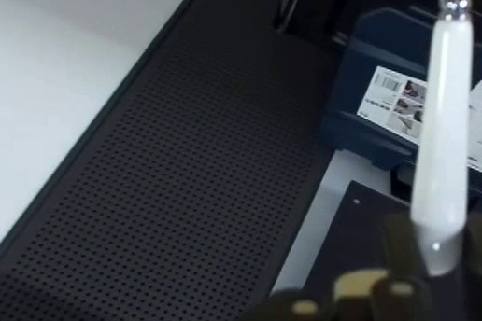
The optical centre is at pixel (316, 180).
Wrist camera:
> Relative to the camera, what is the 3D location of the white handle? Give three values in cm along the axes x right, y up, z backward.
(2.8, 0.0, -15.8)
